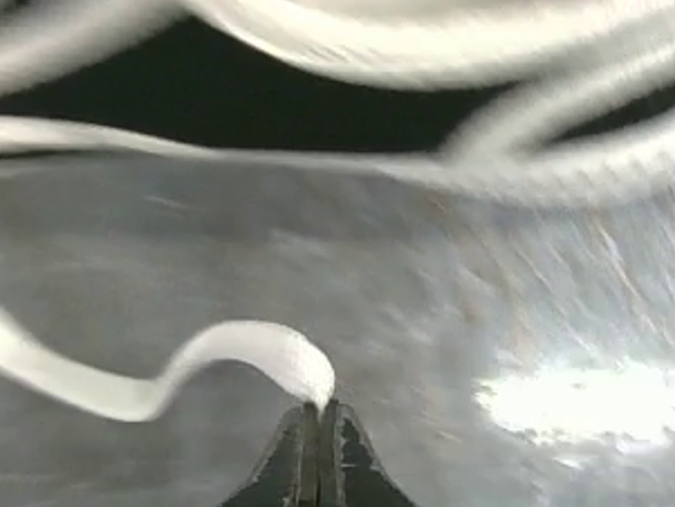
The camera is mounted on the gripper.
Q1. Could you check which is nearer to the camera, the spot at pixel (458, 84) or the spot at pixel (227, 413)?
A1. The spot at pixel (458, 84).

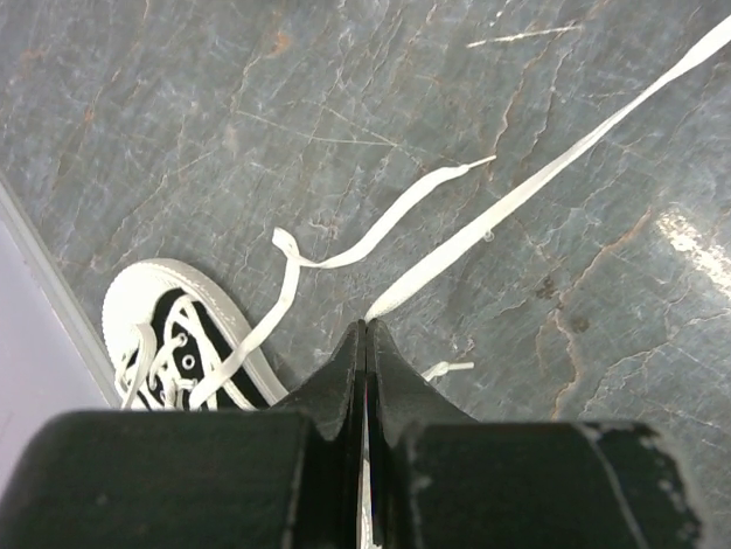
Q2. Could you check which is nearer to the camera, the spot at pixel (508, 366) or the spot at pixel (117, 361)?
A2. The spot at pixel (508, 366).

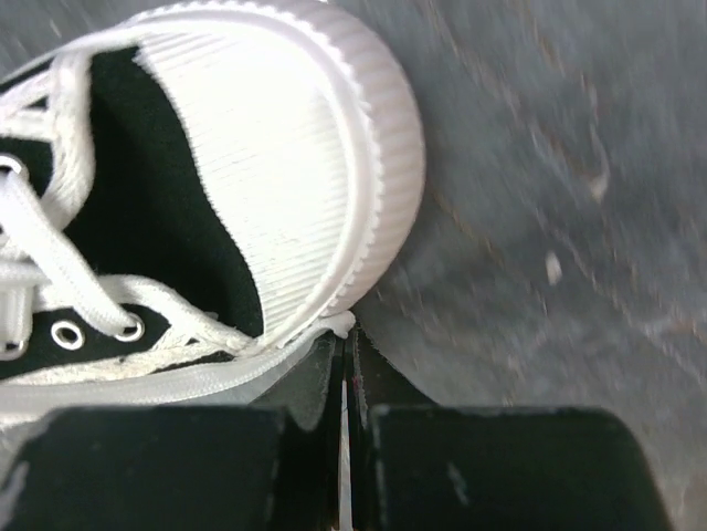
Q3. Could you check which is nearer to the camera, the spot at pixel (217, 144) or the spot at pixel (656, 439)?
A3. The spot at pixel (217, 144).

